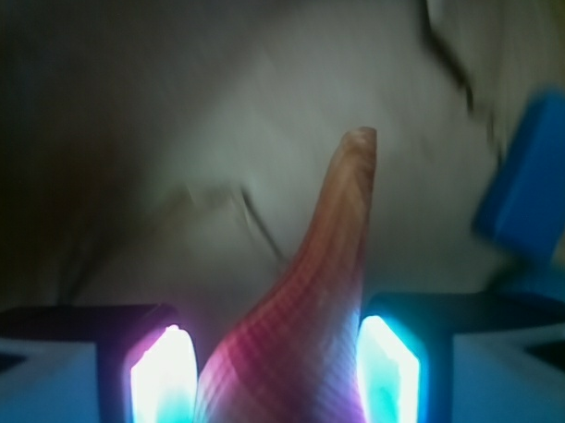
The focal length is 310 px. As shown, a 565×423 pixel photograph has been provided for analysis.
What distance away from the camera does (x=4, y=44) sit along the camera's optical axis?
0.409ft

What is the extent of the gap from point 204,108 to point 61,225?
3.40 inches

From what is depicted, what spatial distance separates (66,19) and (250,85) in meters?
0.09

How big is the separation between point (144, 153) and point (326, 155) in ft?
0.26

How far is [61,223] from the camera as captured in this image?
132 millimetres

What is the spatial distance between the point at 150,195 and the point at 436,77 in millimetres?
132

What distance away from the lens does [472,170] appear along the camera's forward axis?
0.430ft

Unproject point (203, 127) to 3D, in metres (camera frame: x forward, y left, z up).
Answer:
(0.127, 0.033, 0.035)

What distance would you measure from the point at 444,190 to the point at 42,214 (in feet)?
0.60

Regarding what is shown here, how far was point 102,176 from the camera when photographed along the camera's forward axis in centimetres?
12.9

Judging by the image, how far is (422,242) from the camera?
13.4 cm

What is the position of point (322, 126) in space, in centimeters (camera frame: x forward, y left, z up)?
(12.9, -1.7, 3.6)

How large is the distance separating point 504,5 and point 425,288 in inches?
4.97

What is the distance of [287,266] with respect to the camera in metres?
0.13

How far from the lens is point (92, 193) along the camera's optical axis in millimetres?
130

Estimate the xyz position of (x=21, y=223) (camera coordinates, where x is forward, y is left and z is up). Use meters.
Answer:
(0.132, 0.125, -0.005)

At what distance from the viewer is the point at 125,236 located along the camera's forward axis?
13.1 cm

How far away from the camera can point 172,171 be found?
0.13 metres
